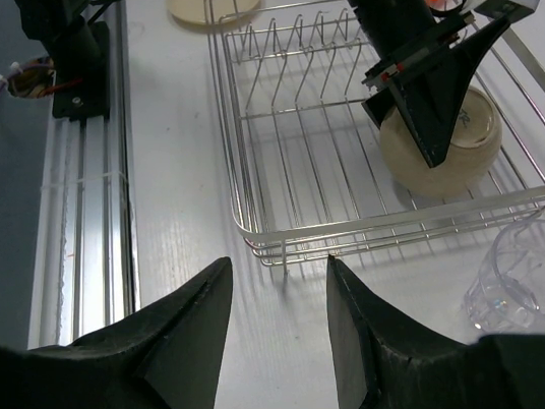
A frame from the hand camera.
Prompt: Someone directly in front of the camera, looking back at it, wants to face the beige bowl at pixel (477,139). Should they turn left or right?
a: right b: left
Response: b

Prompt: Moving the beige bowl at pixel (477,139) away from the photo's centre by pulling: which side is the puller on, left or right?
a: left b: right
Response: b

